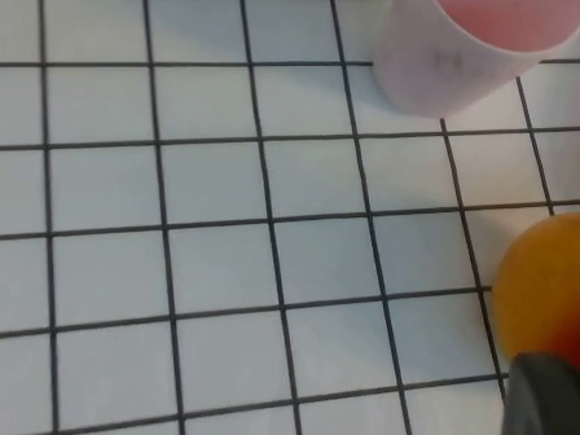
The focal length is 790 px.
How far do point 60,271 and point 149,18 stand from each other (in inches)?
5.49

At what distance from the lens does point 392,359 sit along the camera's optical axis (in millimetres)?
362

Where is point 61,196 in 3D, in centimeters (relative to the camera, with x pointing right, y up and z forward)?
(-10.2, 1.0, 35.1)

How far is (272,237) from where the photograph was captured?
1.210ft

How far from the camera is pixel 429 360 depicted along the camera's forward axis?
1.199ft

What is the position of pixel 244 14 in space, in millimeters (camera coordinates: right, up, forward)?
(-24, 106, 411)

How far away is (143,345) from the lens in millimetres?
336

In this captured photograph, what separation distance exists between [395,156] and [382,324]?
0.089m

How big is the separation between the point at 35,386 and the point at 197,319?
7.1 centimetres

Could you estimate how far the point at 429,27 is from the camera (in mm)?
342

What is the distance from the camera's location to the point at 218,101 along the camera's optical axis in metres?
0.389

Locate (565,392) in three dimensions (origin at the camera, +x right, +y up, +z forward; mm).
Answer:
(34, -22, 98)

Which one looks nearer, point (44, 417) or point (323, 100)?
point (44, 417)

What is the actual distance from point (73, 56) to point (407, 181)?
0.175m

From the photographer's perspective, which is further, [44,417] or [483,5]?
[483,5]

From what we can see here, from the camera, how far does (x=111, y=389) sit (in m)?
0.326

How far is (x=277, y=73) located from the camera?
40.3 cm

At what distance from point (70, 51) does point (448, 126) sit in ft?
0.640

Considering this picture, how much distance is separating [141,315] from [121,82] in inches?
4.57

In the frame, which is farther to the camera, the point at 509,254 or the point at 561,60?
the point at 561,60

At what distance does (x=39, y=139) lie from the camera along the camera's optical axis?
0.359 metres
